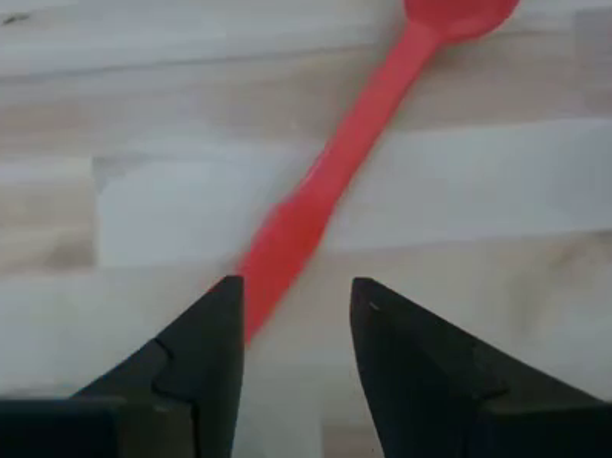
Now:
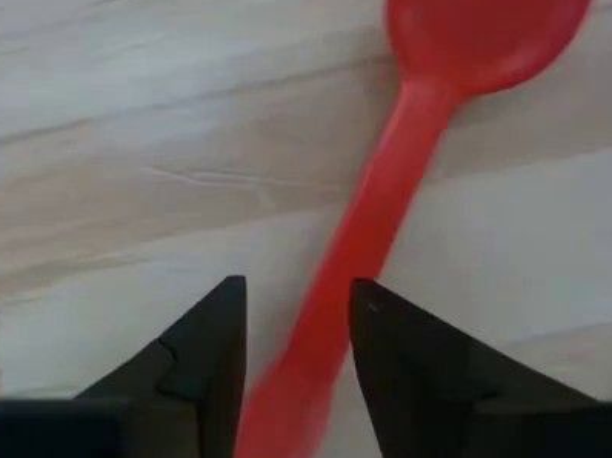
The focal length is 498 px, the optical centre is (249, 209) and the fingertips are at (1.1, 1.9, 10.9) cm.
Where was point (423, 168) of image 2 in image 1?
[404, 95]
